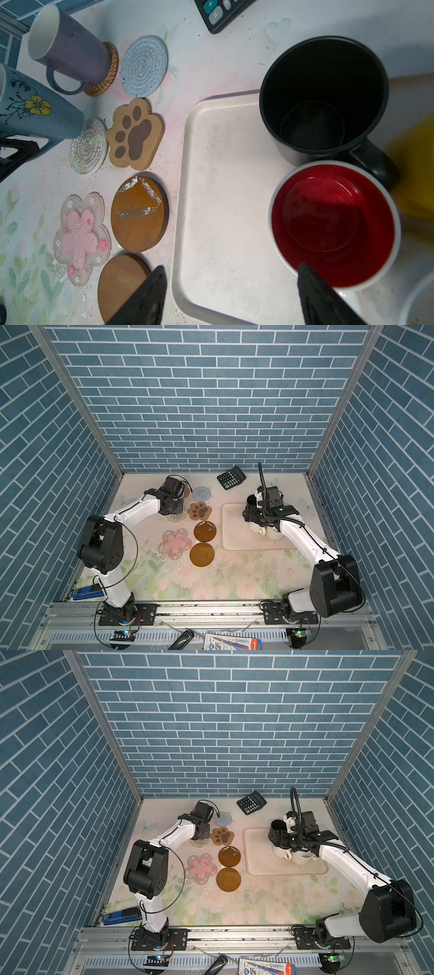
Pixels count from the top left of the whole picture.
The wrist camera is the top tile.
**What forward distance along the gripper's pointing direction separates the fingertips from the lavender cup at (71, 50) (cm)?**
29.0

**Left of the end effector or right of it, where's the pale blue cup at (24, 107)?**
left

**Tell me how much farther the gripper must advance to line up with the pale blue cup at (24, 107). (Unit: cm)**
18.9

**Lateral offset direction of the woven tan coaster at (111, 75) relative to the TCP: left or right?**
left

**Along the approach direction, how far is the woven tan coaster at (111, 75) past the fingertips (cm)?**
34.0

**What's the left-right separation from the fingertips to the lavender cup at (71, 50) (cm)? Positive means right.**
-25.4

